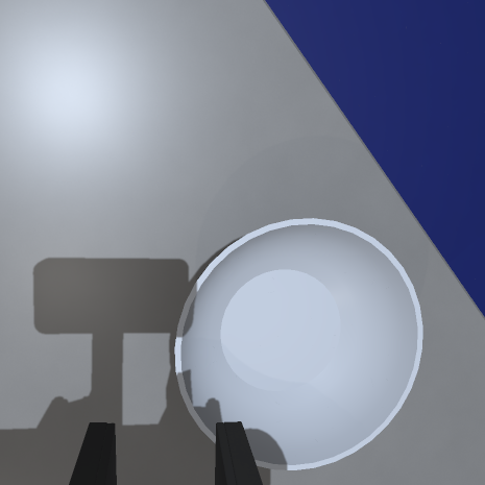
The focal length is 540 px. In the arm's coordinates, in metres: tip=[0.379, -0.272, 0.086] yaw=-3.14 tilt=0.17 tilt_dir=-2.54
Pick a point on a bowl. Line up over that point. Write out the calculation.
Bowl: at (300, 342)
Going straight down, the gripper lands at: (129, 323)
Error right in the picture ≈ 0.098 m
Error up in the picture ≈ -0.014 m
Picture right, in the arm's axes = (cos(yaw), sin(yaw)) = (cos(-3.14), sin(-3.14)) = (-1.000, -0.002)
Picture up, in the arm's axes = (-sin(yaw), cos(yaw)) = (0.002, -1.000)
Move = error right × picture right + error up × picture up = 0.098 × (-1.000, -0.002) + (-0.014) × (0.002, -1.000) = (-0.098, 0.014) m
Goal = tip + move = (0.379, -0.272) + (-0.098, 0.014) = (0.281, -0.258) m
Distance to move = √((-0.098)² + 0.014²) = 0.099 m
Lined up already (within 0.02 m)? 0.099 ≥ 0.02, so no
